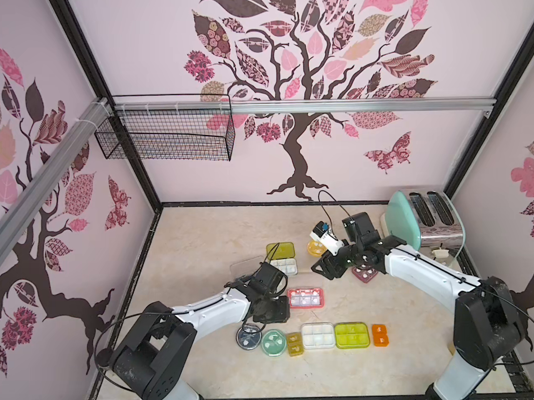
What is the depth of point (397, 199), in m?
1.002
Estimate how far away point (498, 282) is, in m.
0.492
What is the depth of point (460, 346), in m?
0.510
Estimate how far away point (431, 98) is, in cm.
95.9
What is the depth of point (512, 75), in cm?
87.0
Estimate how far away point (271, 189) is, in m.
1.234
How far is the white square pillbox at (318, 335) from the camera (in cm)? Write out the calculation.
Edge pixels: (302, 335), (335, 335)
Real size ≈ 9.6 cm
Size in pixels = 335 - 302 = 33 px
Focal length ≈ 300 px
Distance = focal length · real size / size in pixels = 300 · 9.6 / 33 = 87.3 cm
